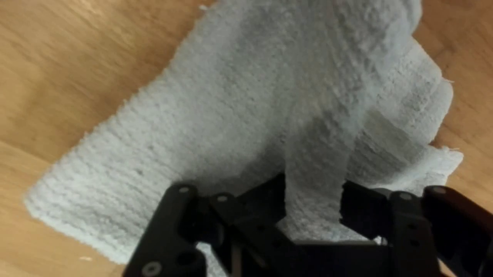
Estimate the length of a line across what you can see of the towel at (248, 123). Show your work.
Actual size: about 18.4 cm
Edge pixels: (80, 141), (450, 102)
Size in the image = sqrt((450 - 80)^2 + (141 - 102)^2) = 372 px
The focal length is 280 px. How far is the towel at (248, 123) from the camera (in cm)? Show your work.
Depth = focal length * actual size / size in the image = 280 * 18.4 / 372 = 13.8 cm
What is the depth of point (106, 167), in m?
0.127
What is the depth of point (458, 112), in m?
0.160
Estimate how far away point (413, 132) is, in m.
0.150
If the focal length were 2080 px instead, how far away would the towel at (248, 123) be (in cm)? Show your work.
Depth = focal length * actual size / size in the image = 2080 * 18.4 / 372 = 102.9 cm
